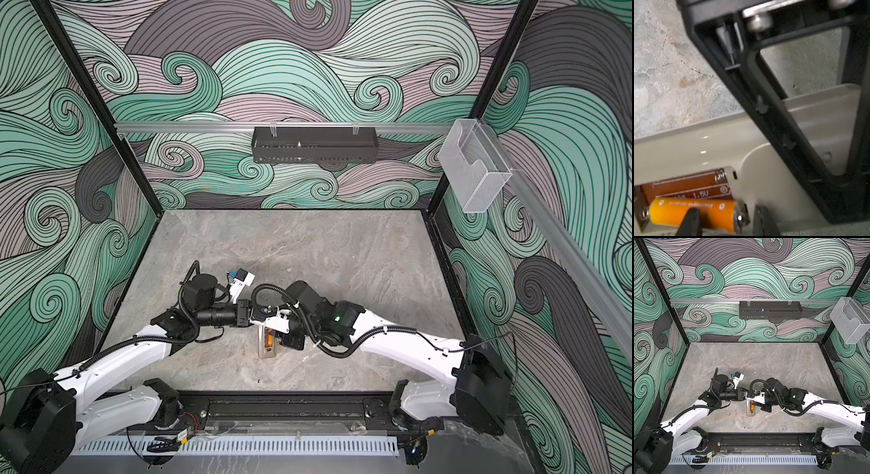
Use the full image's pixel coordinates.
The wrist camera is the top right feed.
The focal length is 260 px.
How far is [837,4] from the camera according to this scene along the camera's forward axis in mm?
62

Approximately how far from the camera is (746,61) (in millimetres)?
70

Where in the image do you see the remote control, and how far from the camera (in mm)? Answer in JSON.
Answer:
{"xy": [705, 151], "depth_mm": 100}

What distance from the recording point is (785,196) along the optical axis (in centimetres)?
10.1

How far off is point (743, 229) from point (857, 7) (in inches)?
3.24

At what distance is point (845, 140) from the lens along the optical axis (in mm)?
92

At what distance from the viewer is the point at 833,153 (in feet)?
0.304

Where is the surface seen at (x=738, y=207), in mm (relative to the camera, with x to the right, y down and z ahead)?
(-6, 30, 102)

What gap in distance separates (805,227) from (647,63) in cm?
21.5

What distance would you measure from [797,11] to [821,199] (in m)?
0.057

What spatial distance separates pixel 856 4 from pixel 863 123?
33 mm

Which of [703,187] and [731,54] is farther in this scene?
[703,187]

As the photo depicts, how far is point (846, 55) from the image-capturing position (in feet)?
0.349

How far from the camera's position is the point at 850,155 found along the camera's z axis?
0.297 ft

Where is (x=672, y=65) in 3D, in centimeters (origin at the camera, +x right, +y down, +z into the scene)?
(-8.4, -5.2, 25.9)

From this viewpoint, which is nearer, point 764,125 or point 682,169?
point 764,125

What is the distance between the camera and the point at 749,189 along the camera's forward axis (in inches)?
4.00
